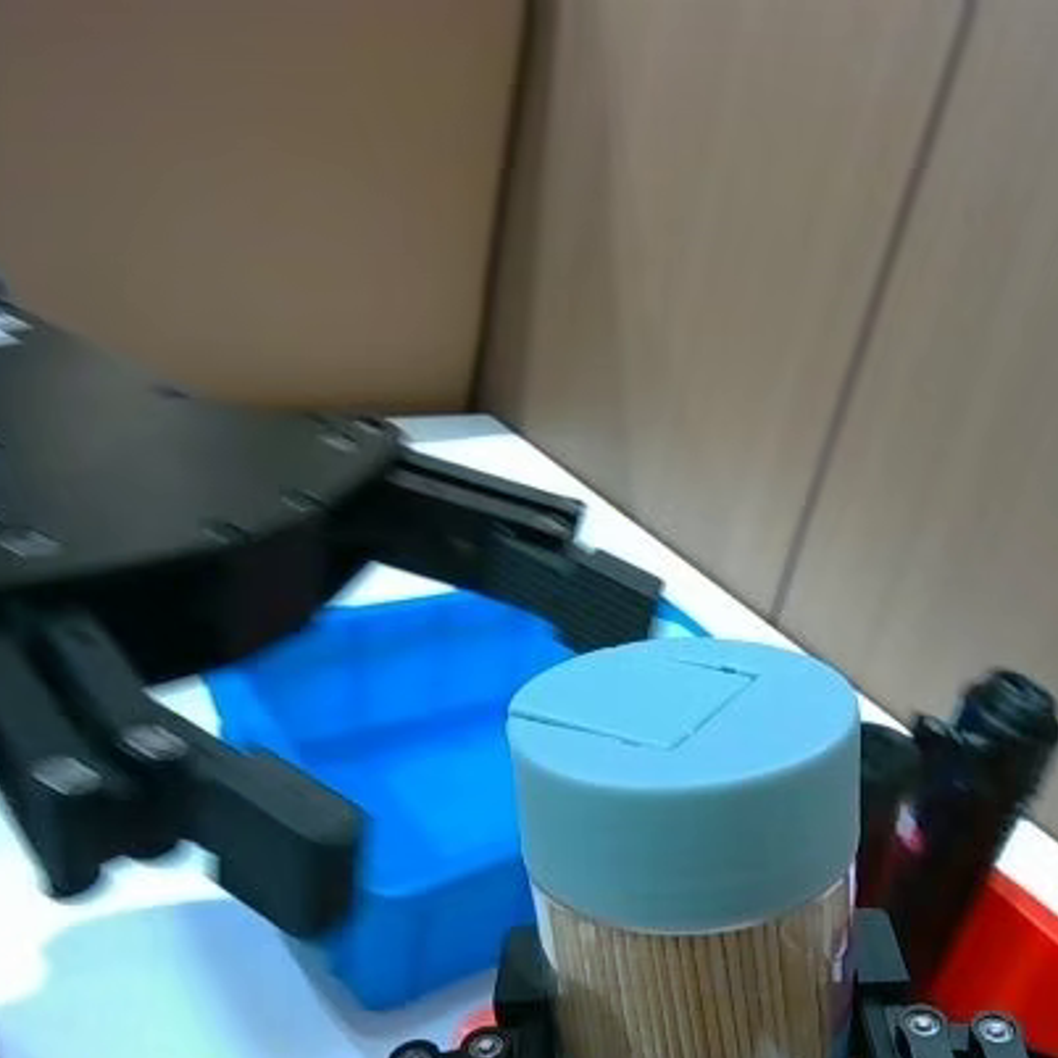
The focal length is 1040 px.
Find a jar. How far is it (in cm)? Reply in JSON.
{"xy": [688, 769], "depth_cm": 11.9}
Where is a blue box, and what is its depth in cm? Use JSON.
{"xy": [382, 698], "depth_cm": 51.2}
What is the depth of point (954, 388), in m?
0.592
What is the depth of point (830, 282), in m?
0.641
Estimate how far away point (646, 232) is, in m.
0.752
